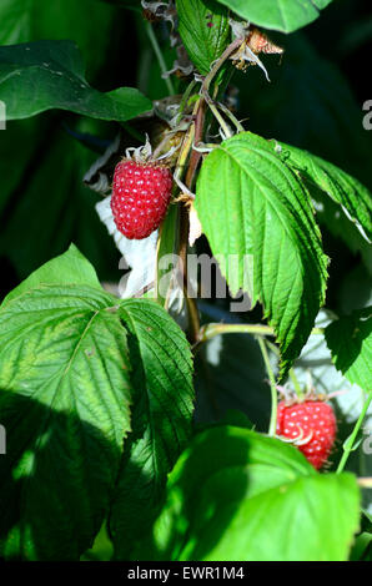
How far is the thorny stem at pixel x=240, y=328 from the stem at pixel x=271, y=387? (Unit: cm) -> Roughly 2.3 cm.
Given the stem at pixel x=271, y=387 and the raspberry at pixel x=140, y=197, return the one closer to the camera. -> The raspberry.
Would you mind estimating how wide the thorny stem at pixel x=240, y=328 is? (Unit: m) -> Roughly 0.003 m.
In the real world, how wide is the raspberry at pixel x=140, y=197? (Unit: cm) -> Roughly 1.6 cm.
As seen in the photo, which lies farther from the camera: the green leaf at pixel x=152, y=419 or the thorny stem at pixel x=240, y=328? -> The thorny stem.
